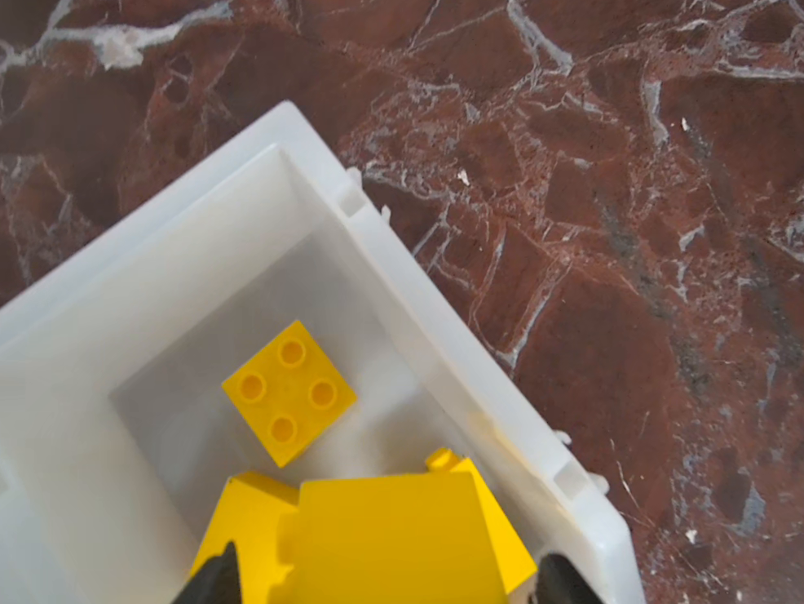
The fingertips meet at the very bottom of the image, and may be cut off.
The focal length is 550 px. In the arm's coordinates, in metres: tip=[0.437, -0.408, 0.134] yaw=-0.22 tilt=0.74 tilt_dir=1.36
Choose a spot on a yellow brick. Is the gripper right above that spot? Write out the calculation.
Yellow brick: at (395, 600)
Spot straight below the gripper: (383, 590)
Error right in the image ≈ 0.002 m
Error up in the image ≈ -0.002 m
Image right, in the arm's axes = (cos(yaw), sin(yaw)) = (cos(-0.22), sin(-0.22)) = (0.976, -0.218)
Image up, in the arm's axes = (-sin(yaw), cos(yaw)) = (0.218, 0.976)
Move = error right * image right + error up * image up = 0.002 * (0.976, -0.218) + (-0.002) * (0.218, 0.976) = (0.002, -0.002) m
Target = tip + move = (0.437, -0.408) + (0.002, -0.002) = (0.439, -0.410) m
Distance to move = sqrt(0.002^2 + (-0.002)^2) = 0.003 m
Lined up (within 0.02 m)? 0.003 < 0.02, so yes
